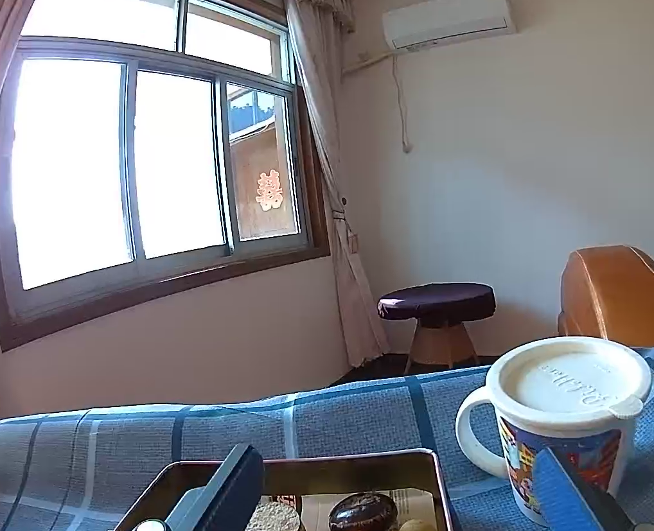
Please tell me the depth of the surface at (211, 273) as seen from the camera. Around 1.66 meters
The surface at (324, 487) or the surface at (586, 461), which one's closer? The surface at (586, 461)
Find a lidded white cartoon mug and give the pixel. (572, 407)
